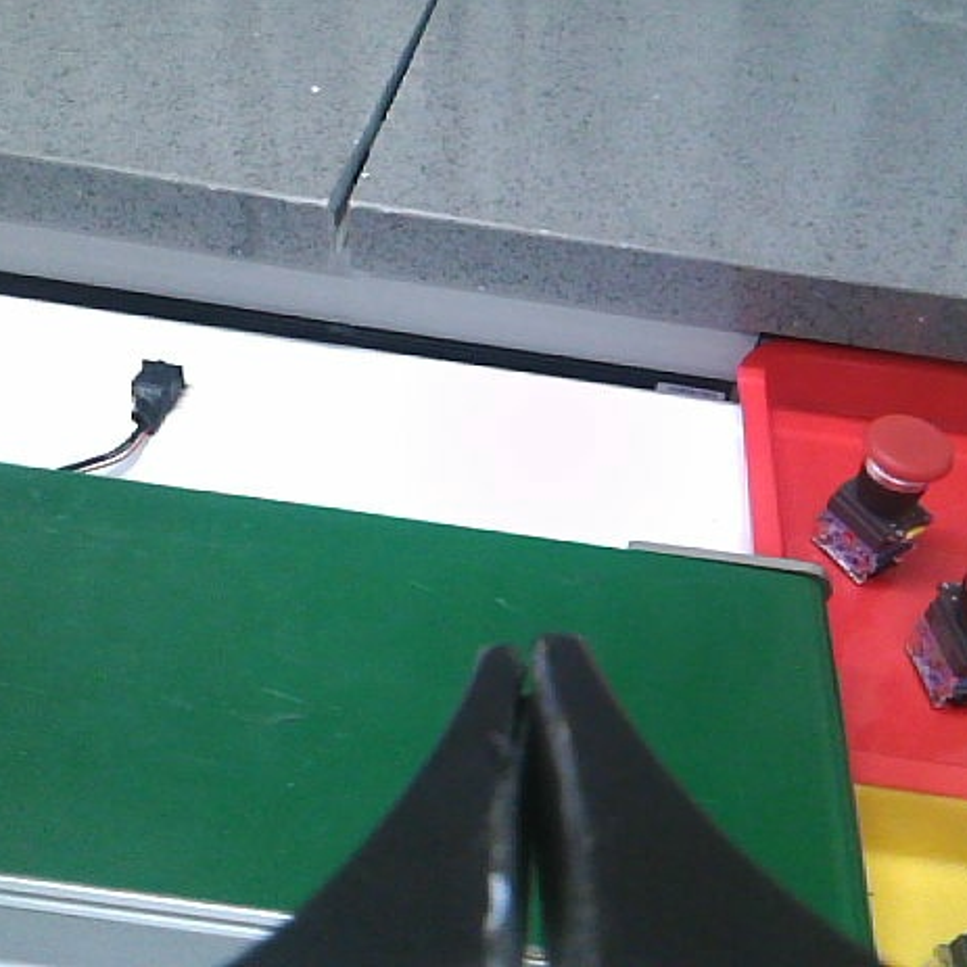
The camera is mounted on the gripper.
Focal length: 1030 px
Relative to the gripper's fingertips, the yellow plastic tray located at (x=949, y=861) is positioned 6 inches right, 8 inches down and 8 inches forward.
